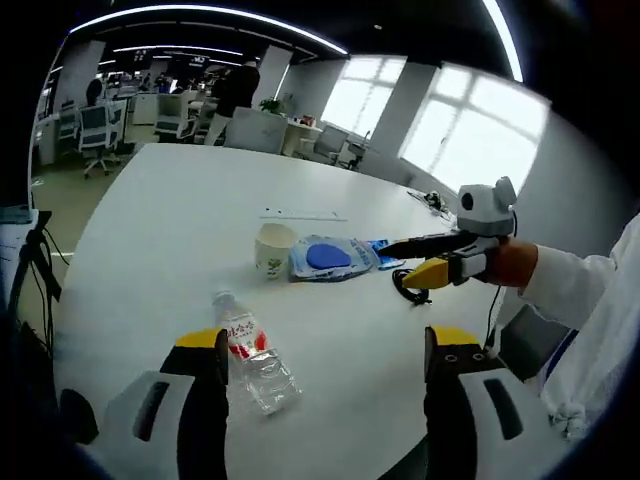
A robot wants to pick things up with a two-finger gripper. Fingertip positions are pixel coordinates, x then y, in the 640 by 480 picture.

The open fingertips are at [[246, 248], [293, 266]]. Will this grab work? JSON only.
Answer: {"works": true}

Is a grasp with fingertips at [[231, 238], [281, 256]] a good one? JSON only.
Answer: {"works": false, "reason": "finger_hits_object"}

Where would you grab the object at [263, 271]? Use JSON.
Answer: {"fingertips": [[250, 243], [297, 257]]}

